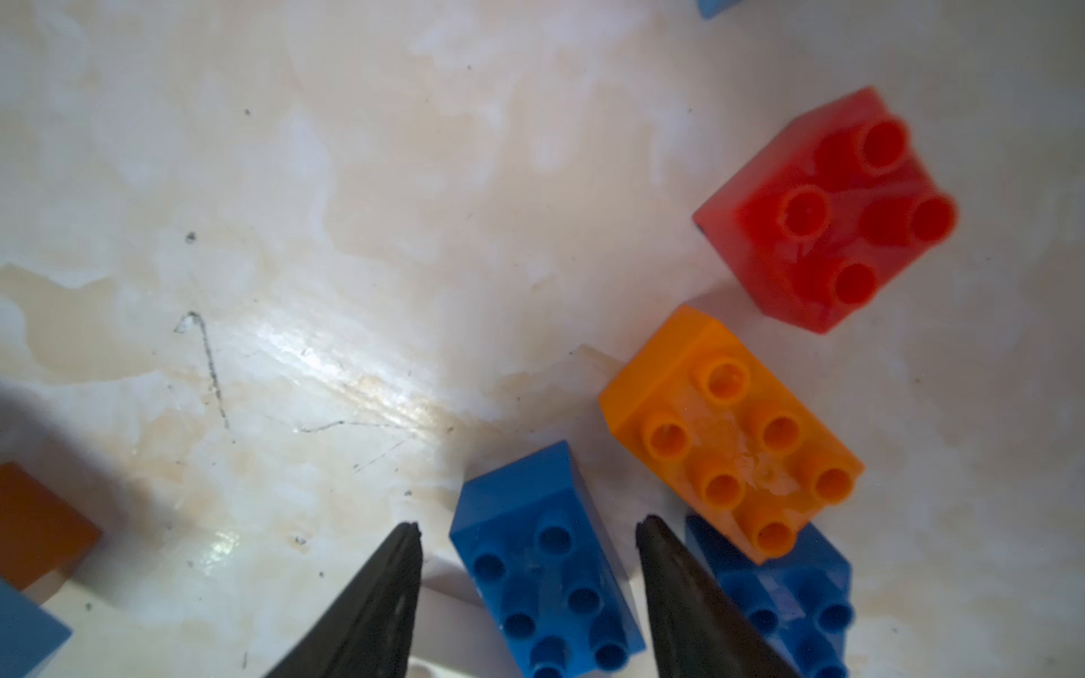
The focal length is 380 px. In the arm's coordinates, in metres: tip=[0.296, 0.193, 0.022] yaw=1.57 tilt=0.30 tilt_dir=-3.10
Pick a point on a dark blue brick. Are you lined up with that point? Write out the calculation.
Dark blue brick: pixel (547, 562)
Spot straight below the gripper: (533, 546)
Gap right in the image ~ 0.003 m
Gap up in the image ~ 0.003 m
Image right, in the arm's axes = (cos(yaw), sin(yaw)) = (cos(1.57), sin(1.57)) = (0.001, 1.000)
Image up, in the arm's axes = (-sin(yaw), cos(yaw)) = (-1.000, 0.001)
Move = gap right * image right + gap up * image up = 0.003 * (0.001, 1.000) + 0.003 * (-1.000, 0.001) = (-0.003, 0.003) m
Goal = tip + move = (0.296, 0.193) + (-0.003, 0.003) = (0.293, 0.196) m
Length of the move = sqrt((-0.003)**2 + 0.003**2) = 0.004 m
Lined up (within 0.02 m)? 0.004 < 0.02, so yes
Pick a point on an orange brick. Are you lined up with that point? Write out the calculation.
Orange brick: pixel (734, 434)
Spot straight below the gripper: (533, 546)
Gap right in the image ~ 0.043 m
Gap up in the image ~ 0.032 m
Image right, in the arm's axes = (cos(yaw), sin(yaw)) = (cos(1.57), sin(1.57)) = (0.001, 1.000)
Image up, in the arm's axes = (-sin(yaw), cos(yaw)) = (-1.000, 0.001)
Move = gap right * image right + gap up * image up = 0.043 * (0.001, 1.000) + 0.032 * (-1.000, 0.001) = (-0.032, 0.043) m
Goal = tip + move = (0.296, 0.193) + (-0.032, 0.043) = (0.264, 0.236) m
Length of the move = sqrt((-0.032)**2 + 0.043**2) = 0.054 m
Lined up (within 0.02 m)? 0.054 >= 0.02, so no
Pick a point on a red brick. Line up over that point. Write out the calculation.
Red brick: pixel (821, 217)
Spot straight below the gripper: (533, 546)
Gap right in the image ~ 0.052 m
Gap up in the image ~ 0.074 m
Image right, in the arm's axes = (cos(yaw), sin(yaw)) = (cos(1.57), sin(1.57)) = (0.001, 1.000)
Image up, in the arm's axes = (-sin(yaw), cos(yaw)) = (-1.000, 0.001)
Move = gap right * image right + gap up * image up = 0.052 * (0.001, 1.000) + 0.074 * (-1.000, 0.001) = (-0.074, 0.052) m
Goal = tip + move = (0.296, 0.193) + (-0.074, 0.052) = (0.222, 0.245) m
Length of the move = sqrt((-0.074)**2 + 0.052**2) = 0.090 m
Lined up to begin with (within 0.02 m)? 0.090 >= 0.02, so no
